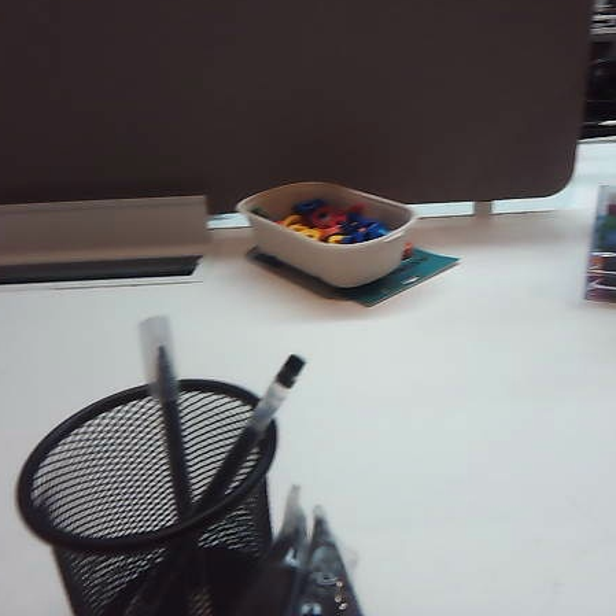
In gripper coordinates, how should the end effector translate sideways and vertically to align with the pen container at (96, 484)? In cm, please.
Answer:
Go 10.1 centimetres to the left and 11.8 centimetres down.
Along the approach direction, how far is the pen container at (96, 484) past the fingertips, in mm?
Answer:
108 millimetres ahead.
